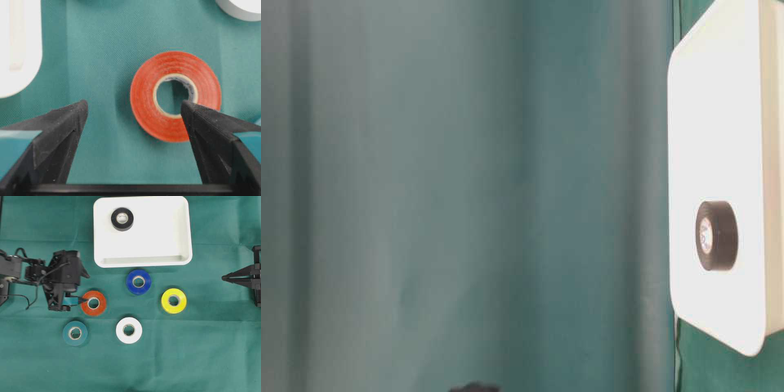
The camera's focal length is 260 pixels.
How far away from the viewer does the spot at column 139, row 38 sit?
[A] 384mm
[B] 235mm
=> B
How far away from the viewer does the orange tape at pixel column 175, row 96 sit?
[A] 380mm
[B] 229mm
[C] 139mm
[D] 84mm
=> B
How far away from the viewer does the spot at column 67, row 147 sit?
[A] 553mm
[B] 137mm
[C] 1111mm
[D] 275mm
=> B
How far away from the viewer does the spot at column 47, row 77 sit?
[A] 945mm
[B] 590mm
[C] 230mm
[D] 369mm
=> C
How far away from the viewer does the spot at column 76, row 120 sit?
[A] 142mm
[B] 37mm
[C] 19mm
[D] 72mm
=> A
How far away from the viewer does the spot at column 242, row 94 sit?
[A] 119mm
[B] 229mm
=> B
